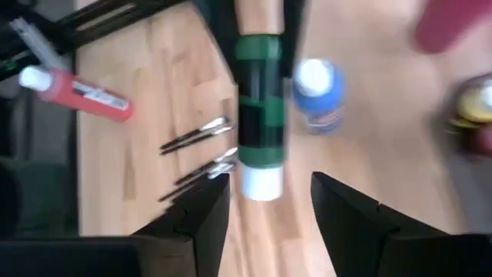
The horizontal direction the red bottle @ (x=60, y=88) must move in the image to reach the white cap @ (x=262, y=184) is right.
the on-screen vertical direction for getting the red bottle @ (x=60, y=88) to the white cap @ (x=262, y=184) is down
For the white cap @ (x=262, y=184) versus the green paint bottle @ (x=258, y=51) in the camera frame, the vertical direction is down.
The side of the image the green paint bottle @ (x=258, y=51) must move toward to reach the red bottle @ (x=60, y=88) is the left.
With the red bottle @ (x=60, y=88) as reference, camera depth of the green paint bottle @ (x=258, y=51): closer.
